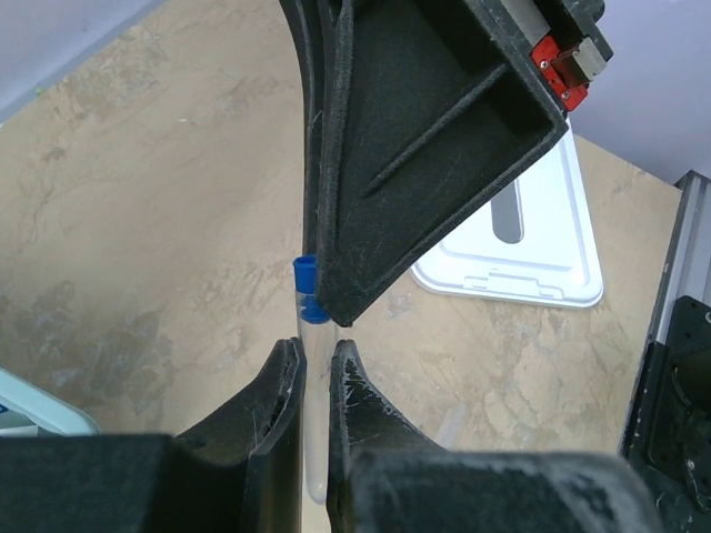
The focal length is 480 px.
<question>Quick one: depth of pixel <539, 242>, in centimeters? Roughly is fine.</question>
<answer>52 cm.</answer>
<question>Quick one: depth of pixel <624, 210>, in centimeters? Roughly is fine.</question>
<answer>59 cm.</answer>
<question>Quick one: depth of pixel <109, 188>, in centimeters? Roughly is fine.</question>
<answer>48 cm.</answer>
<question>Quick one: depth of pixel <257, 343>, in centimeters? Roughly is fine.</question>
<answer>43 cm.</answer>
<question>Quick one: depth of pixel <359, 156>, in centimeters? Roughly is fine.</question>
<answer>13 cm.</answer>
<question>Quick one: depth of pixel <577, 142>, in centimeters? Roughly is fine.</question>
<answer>63 cm.</answer>
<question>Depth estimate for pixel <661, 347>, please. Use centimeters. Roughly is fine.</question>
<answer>50 cm.</answer>
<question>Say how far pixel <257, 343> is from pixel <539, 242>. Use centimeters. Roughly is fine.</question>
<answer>32 cm.</answer>
